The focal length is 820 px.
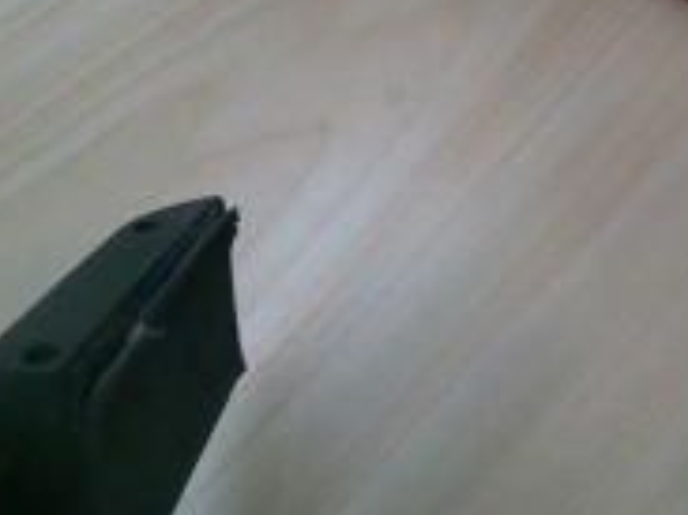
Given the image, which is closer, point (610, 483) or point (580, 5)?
point (610, 483)

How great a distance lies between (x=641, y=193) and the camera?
0.467 ft

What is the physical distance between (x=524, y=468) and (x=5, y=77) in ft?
0.363

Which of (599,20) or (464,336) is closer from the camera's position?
(464,336)

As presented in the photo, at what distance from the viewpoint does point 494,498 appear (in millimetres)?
126

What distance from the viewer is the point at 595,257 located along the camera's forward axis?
13.9 cm

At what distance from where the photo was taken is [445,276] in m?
0.137

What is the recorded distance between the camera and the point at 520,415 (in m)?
0.130

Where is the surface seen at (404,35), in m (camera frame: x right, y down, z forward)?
(0.012, -0.042, 0.152)

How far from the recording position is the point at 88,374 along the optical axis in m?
0.071

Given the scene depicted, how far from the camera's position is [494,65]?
0.493ft

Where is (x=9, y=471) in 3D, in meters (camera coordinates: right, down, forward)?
(-0.026, 0.017, 0.071)

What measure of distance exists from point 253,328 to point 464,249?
1.46 inches

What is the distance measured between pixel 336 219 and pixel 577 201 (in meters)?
0.043

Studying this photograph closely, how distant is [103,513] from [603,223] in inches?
3.87

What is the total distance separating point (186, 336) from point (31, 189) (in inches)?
2.73

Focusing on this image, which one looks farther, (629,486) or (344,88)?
(344,88)

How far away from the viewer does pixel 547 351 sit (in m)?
0.133

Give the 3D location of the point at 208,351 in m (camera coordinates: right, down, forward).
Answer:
(-0.014, 0.010, 0.093)

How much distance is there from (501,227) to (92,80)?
76 millimetres

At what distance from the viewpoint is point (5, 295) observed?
0.140 metres
